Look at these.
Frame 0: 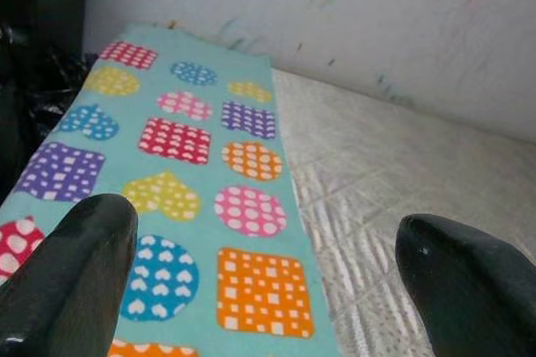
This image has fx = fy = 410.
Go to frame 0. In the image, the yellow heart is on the left.
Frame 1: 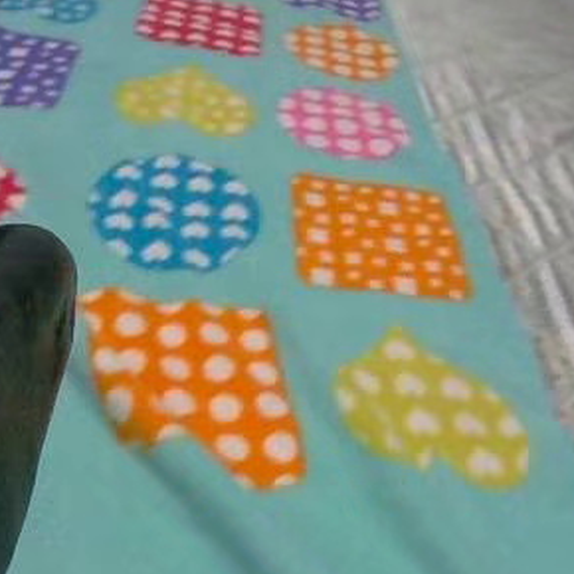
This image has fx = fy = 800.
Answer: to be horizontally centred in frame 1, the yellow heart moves left.
